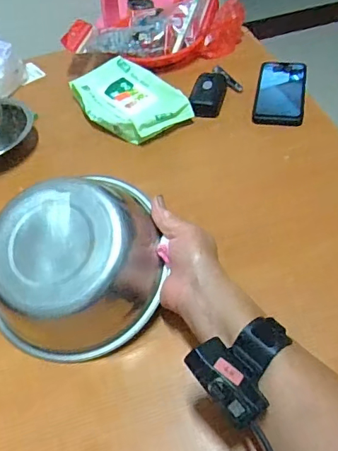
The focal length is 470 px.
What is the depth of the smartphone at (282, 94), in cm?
76.2
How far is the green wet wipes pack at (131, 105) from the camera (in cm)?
75.8
